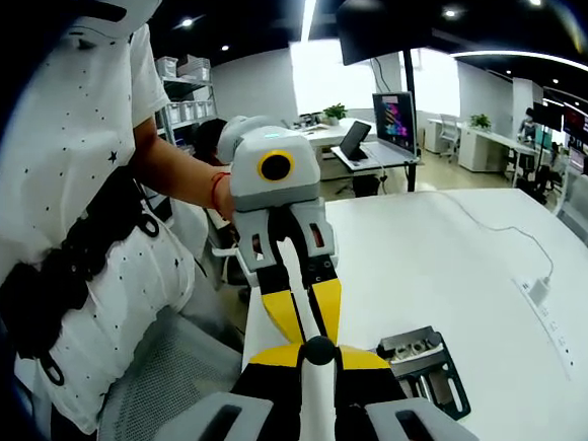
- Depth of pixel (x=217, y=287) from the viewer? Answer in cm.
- I'd estimate 98.3 cm.
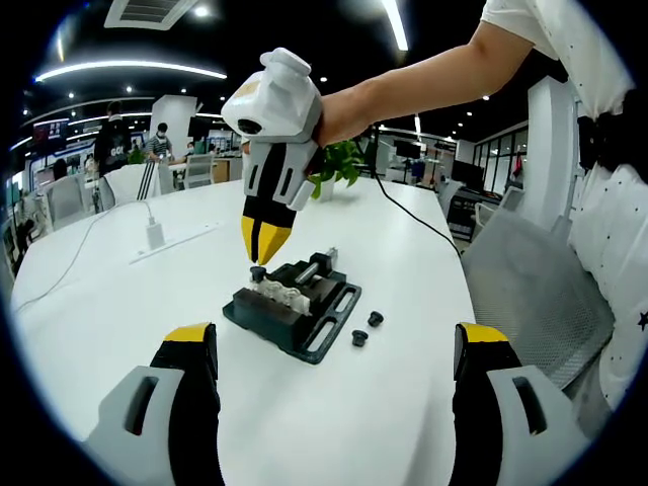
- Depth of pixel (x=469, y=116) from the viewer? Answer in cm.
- I'd estimate 435.6 cm.
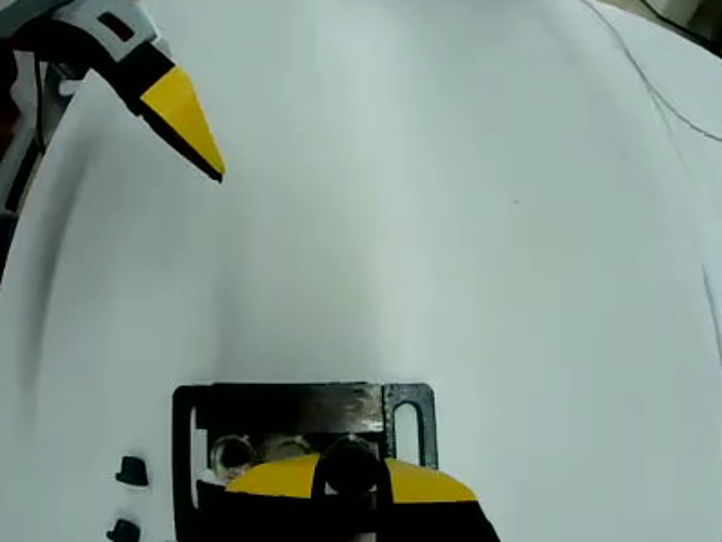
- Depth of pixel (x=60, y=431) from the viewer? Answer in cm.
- I'd estimate 16.9 cm.
